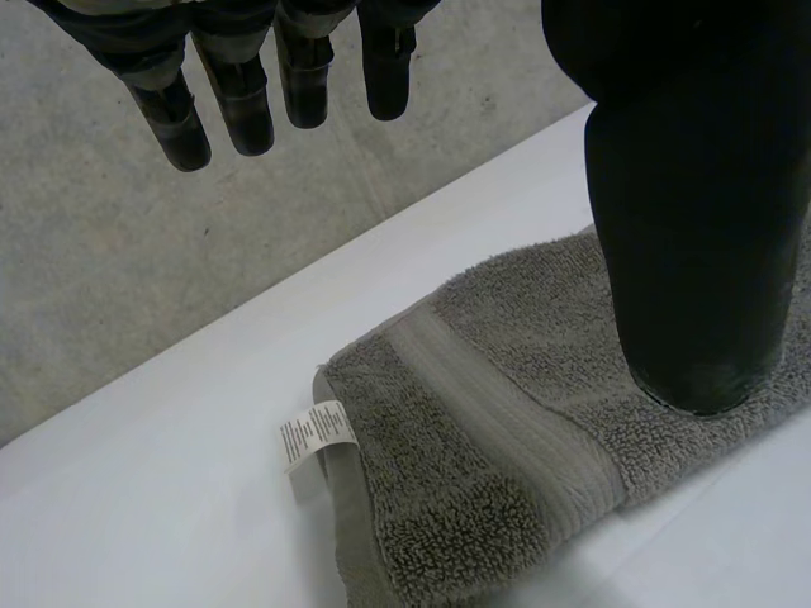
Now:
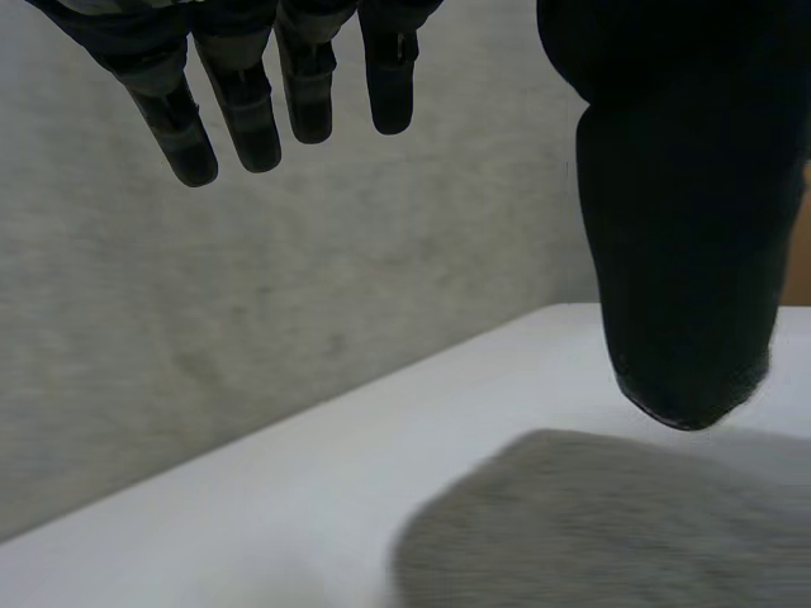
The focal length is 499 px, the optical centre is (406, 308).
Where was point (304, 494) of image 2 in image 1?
[501, 219]
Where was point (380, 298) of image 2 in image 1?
[524, 52]
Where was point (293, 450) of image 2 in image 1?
[472, 197]
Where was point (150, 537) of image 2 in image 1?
[382, 265]
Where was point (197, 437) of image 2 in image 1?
[382, 203]
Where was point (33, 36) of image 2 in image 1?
out of view
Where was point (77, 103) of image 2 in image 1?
out of view
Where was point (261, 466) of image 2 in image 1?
[449, 212]
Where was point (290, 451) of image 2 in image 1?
[470, 198]
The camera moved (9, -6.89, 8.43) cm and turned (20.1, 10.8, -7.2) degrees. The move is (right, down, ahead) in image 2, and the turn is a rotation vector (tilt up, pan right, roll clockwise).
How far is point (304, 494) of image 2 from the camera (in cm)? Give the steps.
In image 1: (501, 219)
Lens distortion: small
Corrected for the turn = (501, 219) rotated by (-20.1, -10.8, 7.2) degrees = (404, 403)
Parallax in x = 404 - 304 = 100 px
Pixels from centre = 404 - 406 = -2 px
Depth = (focal length * move right - pixels from centre * move ahead) / parallax = (499 * 9 - (-2) * 8.43) / 100 = (4491 - (-16.86)) / 100 = 4507.86 / 100 = 45.1 cm
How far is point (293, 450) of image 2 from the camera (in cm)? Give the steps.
In image 1: (472, 197)
Lens distortion: small
Corrected for the turn = (472, 197) rotated by (-20.1, -10.8, 7.2) degrees = (379, 377)
Parallax in x = 379 - 293 = 86 px
Pixels from centre = 379 - 406 = -27 px
Depth = (focal length * move right - pixels from centre * move ahead) / parallax = (499 * 9 - (-27) * 8.43) / 86 = (4491 - (-227.61)) / 86 = 4718.61 / 86 = 54.9 cm
